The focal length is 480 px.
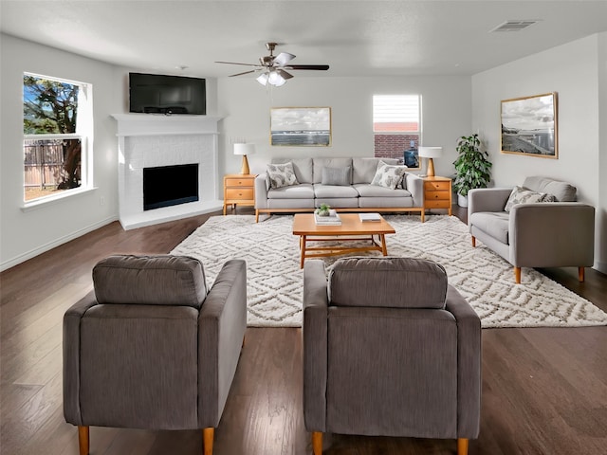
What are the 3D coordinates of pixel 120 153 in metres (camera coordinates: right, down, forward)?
(-2.76, -1.12, 7.23)

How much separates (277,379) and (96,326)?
1.06m

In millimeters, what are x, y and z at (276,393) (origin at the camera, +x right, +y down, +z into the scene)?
(-135, 834, 2398)

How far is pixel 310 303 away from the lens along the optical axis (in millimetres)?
1880

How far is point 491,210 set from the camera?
17.8 feet

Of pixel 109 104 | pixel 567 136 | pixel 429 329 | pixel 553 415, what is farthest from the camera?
pixel 109 104

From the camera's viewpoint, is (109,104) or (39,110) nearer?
(39,110)

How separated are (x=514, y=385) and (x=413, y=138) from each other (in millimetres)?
6628

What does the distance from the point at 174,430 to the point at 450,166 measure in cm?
751

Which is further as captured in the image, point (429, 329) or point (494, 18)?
point (494, 18)

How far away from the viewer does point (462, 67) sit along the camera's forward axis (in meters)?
7.27

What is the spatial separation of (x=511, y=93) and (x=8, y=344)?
6.55 meters

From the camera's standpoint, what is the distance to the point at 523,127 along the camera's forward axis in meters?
6.31

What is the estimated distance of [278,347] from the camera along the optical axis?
296cm

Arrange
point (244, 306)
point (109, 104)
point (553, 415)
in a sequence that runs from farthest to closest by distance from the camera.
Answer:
1. point (109, 104)
2. point (244, 306)
3. point (553, 415)

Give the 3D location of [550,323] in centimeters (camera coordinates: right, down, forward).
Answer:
(169, 66, 328)

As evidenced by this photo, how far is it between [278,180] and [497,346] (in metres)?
5.10

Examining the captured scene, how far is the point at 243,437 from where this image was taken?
6.67 ft

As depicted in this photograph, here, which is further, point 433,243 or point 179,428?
point 433,243

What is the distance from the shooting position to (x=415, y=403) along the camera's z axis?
1819 millimetres

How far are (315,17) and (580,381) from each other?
10.9ft

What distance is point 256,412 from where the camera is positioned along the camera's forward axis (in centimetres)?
222

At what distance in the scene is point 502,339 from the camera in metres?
3.05
